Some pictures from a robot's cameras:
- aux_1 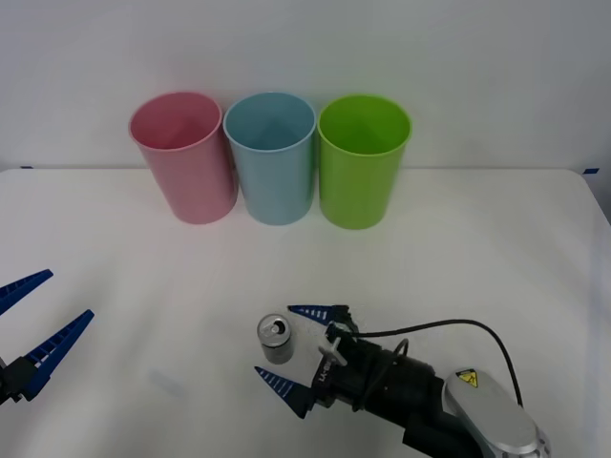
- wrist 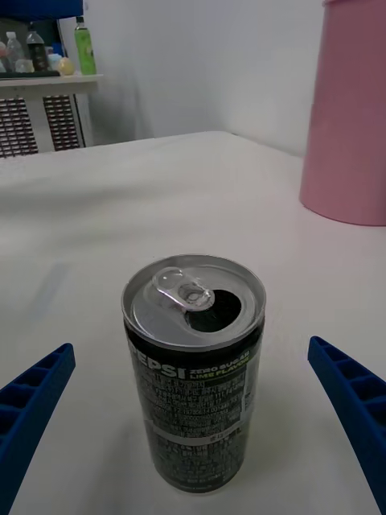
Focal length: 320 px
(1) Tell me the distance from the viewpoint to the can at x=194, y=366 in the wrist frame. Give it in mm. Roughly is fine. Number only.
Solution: 97
